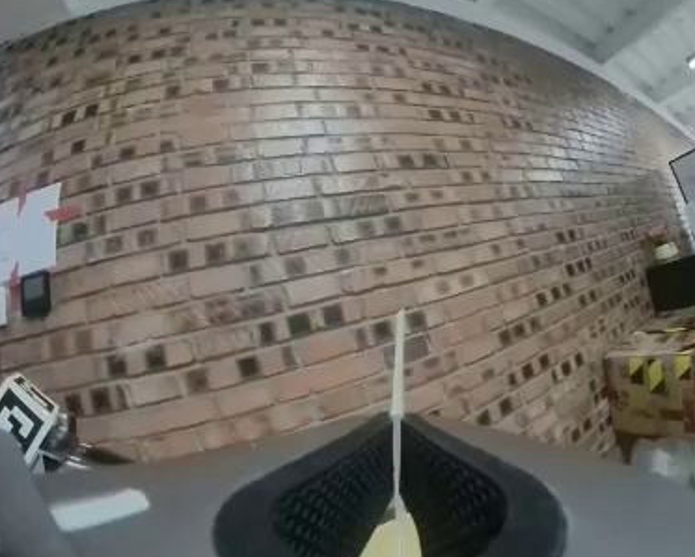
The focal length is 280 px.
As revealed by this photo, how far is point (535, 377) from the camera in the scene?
68.6 cm

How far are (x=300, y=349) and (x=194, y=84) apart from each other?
30.02 inches

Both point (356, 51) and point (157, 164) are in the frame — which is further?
point (356, 51)

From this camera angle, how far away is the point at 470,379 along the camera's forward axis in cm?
64.8

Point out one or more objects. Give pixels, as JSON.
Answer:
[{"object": "card", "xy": [395, 367]}]

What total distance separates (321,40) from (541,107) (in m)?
0.999

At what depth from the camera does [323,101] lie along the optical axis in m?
0.734

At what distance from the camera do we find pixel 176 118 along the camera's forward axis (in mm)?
640

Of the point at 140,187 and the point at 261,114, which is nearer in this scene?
the point at 140,187

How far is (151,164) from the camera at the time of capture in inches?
23.86

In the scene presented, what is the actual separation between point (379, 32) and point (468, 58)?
0.402 metres

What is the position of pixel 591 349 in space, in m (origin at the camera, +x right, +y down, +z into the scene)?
(0.851, 0.259, 0.755)

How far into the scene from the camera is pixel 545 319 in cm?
73.6

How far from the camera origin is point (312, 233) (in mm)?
649

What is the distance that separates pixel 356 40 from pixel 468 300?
958 mm

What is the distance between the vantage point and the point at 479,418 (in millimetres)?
629

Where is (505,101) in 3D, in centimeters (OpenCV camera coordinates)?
(62.3, -73.8, 92.5)

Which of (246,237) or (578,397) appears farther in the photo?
(578,397)
